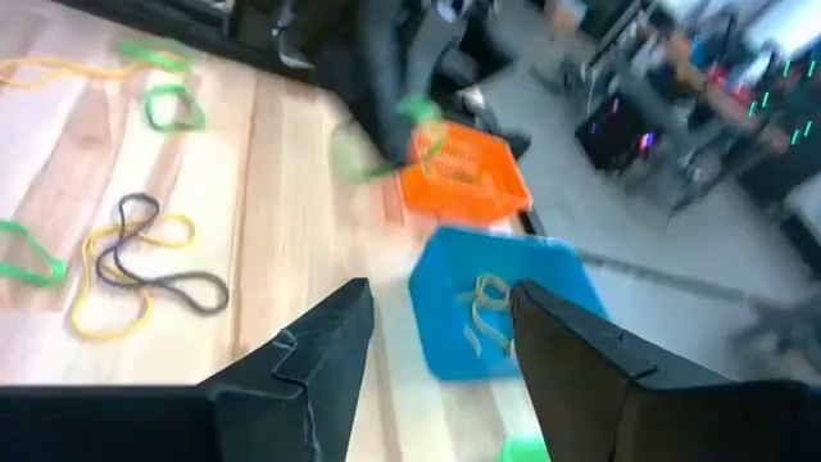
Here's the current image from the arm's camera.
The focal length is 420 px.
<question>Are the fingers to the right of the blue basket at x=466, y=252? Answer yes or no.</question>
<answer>no</answer>
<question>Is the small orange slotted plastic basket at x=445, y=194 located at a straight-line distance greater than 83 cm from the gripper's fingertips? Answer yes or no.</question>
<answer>no</answer>
